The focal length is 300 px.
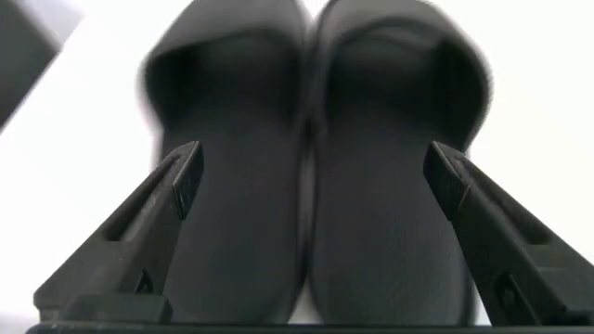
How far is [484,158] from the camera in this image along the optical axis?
19.8cm

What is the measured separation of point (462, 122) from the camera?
0.210 m

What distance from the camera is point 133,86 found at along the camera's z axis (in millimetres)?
246

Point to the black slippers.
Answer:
(232,241)

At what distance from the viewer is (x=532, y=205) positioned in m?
0.183

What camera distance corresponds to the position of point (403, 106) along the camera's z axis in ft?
0.728

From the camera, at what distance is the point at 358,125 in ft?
0.709
